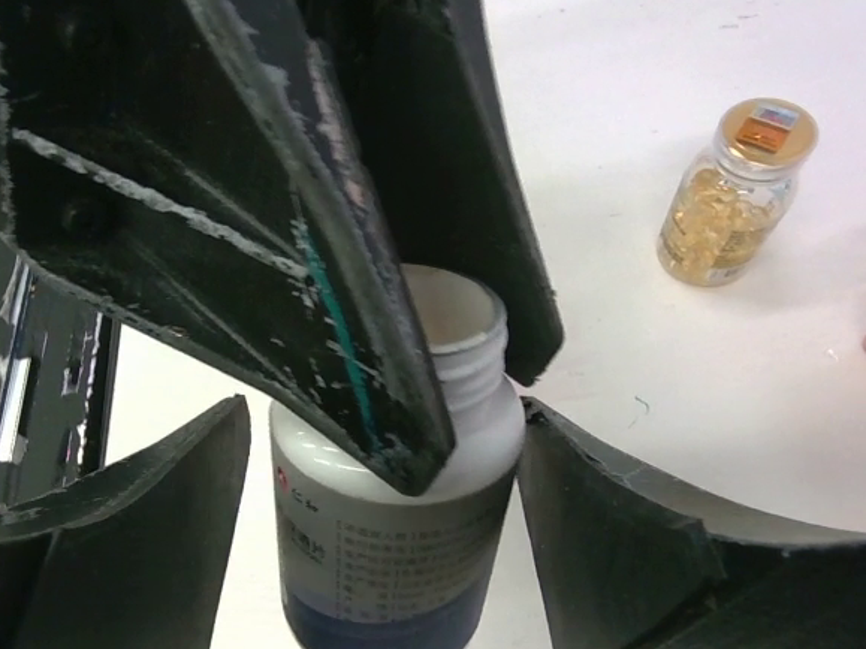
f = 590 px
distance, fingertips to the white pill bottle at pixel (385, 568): 5.0 cm
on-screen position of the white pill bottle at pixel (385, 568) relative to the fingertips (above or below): below
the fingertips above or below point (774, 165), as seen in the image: below
